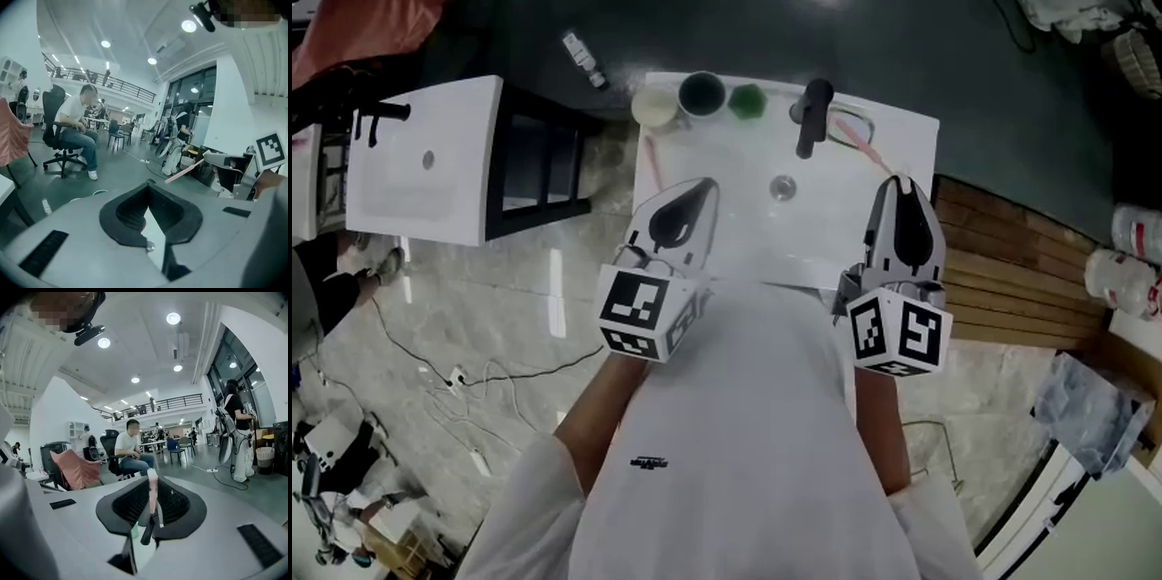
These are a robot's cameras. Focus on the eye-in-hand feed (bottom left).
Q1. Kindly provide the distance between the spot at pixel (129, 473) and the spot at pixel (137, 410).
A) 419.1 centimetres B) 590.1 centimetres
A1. B

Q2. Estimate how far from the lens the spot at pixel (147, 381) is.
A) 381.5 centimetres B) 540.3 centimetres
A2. B

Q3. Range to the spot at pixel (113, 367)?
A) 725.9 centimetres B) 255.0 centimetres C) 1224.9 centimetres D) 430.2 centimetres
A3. D

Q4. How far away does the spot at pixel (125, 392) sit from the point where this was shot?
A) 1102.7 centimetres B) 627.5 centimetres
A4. B

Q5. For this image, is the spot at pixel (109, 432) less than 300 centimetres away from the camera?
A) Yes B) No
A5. A

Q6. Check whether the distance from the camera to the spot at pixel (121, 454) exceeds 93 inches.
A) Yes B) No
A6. B

